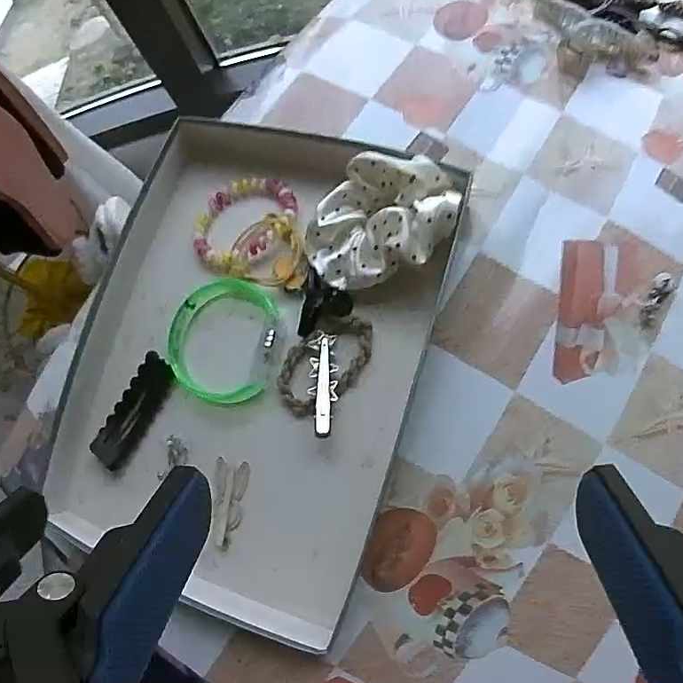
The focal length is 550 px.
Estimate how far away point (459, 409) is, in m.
0.318
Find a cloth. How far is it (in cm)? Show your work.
Pixel: (388, 215)
Edge pixels: (334, 286), (428, 157)
Span in pixels = sqrt((428 - 334)^2 + (286 - 157)^2) = 160 px
True span ≈ 9.6 cm
Distance from the camera = focal length * true span / span in pixels = 550 * 9.6 / 160 = 33.0 cm
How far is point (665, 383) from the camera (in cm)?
30.9
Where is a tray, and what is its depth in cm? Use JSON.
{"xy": [285, 571], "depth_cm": 29.7}
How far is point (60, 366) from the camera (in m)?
0.351
